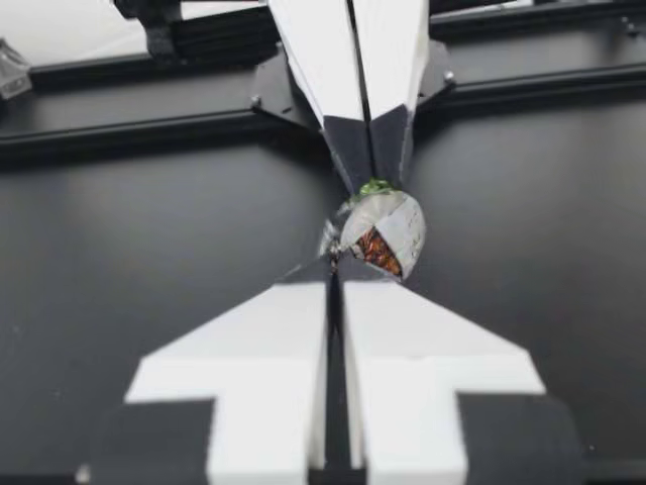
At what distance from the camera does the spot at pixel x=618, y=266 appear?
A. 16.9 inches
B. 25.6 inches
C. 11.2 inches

A. 16.9 inches

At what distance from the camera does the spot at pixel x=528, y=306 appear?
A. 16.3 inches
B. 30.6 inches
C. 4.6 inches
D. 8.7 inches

A. 16.3 inches

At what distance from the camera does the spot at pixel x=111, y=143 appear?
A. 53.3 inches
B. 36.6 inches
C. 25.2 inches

C. 25.2 inches

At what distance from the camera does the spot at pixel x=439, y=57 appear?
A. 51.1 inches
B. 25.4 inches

B. 25.4 inches

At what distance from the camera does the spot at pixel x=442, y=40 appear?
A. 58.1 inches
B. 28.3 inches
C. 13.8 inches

B. 28.3 inches

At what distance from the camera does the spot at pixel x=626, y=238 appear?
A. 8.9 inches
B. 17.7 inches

B. 17.7 inches

